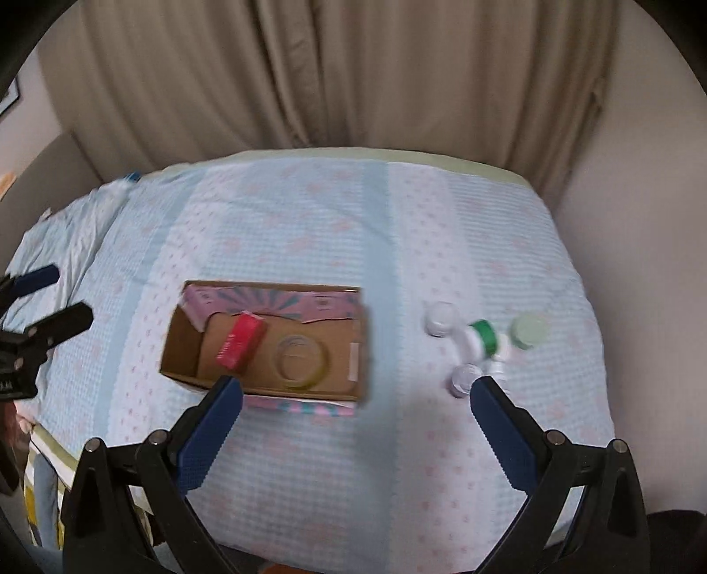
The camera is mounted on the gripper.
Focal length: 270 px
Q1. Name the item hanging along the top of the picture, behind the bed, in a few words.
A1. brown curtains

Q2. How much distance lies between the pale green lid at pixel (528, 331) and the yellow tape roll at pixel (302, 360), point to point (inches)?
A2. 17 inches

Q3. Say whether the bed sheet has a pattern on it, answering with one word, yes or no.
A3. Yes

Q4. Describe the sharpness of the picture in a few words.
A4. slightly soft and blurry

